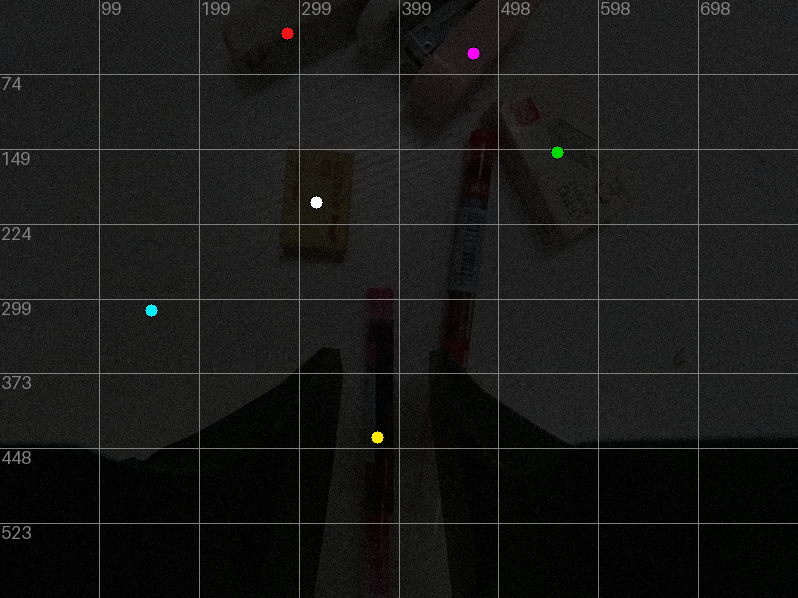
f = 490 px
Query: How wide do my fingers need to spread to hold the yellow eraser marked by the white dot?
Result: 0.8 inches
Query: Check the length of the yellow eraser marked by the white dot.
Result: 1.3 inches
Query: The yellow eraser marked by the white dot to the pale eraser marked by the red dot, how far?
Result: 2.1 inches
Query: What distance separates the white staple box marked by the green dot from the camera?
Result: 6.6 inches
